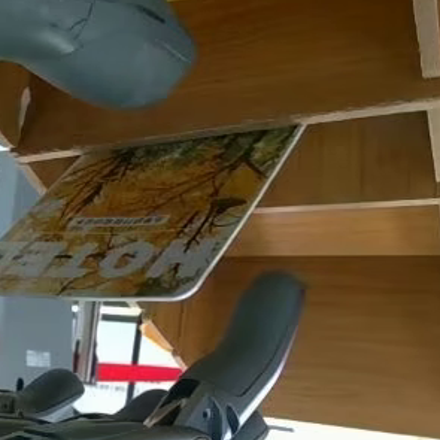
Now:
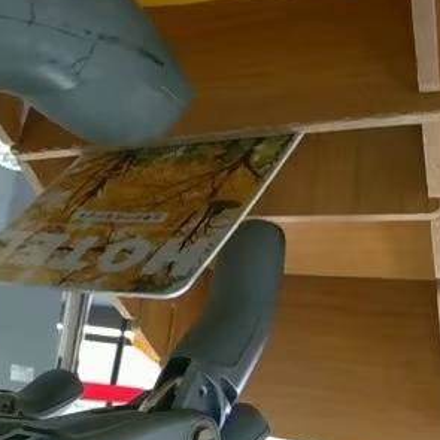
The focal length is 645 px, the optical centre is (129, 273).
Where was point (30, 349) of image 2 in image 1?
[46, 334]
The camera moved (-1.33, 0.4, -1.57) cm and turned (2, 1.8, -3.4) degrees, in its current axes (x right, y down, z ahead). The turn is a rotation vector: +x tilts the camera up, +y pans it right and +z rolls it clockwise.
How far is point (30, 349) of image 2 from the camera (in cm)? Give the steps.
Match in image 1: (46, 334)
Lens distortion: small
With the camera's turn undone = (46, 334) rotated by (-2, -1.8, 3.4) degrees = (21, 351)
Disparity in x = 21 − 30 = -9 px, too small to triangulate
Depth by eye ≈ 122.6 cm
